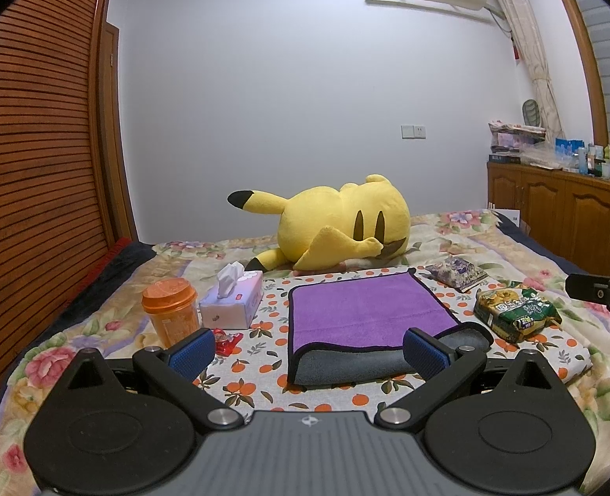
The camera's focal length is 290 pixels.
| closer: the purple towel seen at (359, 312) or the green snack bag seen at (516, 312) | green snack bag |
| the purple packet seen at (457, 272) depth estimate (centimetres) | 59.4 |
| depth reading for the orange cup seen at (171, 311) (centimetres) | 35.7 |
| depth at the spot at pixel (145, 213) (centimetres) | 188.0 |
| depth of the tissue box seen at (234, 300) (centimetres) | 51.0 |
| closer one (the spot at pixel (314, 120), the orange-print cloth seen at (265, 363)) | orange-print cloth seen at (265, 363) |
